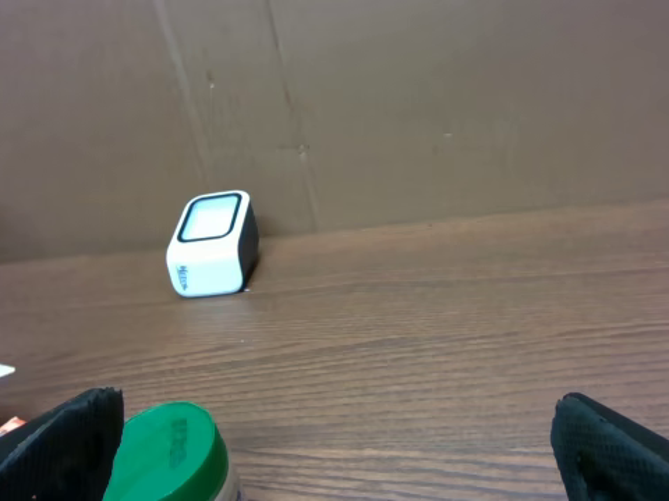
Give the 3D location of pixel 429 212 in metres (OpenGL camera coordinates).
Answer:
(0.130, 0.052, -0.617)

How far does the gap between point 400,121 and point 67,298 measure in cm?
49.6

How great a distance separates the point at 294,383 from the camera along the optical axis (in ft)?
1.232

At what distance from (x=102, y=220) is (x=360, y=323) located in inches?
19.76

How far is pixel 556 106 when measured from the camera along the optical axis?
52.8 centimetres

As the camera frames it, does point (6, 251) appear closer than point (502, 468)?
No

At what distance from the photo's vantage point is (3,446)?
0.222 feet

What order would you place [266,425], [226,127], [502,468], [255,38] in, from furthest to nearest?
[226,127] → [255,38] → [266,425] → [502,468]

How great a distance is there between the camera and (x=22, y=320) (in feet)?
1.866

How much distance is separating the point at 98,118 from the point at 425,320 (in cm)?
53.8

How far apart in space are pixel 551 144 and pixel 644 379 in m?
0.327

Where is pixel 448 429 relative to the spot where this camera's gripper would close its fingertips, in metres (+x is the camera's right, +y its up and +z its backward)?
(0.076, -0.087, -0.211)

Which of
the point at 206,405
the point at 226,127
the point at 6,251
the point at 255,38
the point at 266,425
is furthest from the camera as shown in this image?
the point at 6,251

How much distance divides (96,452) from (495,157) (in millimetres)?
564

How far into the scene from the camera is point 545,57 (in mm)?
507

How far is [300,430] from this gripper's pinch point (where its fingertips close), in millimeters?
255

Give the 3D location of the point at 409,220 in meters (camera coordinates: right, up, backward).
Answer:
(0.104, 0.042, -0.627)

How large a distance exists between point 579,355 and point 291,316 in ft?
0.863

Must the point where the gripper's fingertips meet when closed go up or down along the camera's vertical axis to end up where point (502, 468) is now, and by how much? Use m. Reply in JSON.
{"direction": "down", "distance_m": 0.099}

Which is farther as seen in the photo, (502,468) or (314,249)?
(314,249)

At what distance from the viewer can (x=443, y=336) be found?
0.394 meters

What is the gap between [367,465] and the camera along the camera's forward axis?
29.3 cm

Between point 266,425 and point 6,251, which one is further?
point 6,251

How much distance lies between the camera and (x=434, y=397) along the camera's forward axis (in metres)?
0.334

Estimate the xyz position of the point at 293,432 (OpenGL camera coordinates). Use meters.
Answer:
(-0.030, -0.133, -0.330)

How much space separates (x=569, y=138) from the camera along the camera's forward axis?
54.2 cm

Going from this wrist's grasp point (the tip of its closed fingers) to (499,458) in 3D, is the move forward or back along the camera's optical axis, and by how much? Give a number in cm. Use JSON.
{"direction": "forward", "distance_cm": 18.5}
